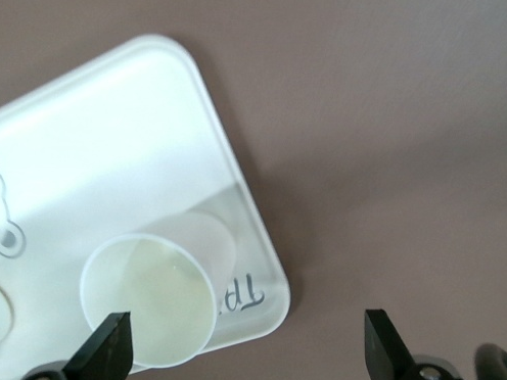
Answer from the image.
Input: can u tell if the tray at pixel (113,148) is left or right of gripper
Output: left
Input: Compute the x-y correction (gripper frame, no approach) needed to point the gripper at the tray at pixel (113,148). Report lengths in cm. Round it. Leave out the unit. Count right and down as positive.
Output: -10, -6
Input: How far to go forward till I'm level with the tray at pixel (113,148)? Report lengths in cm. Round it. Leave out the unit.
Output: 13
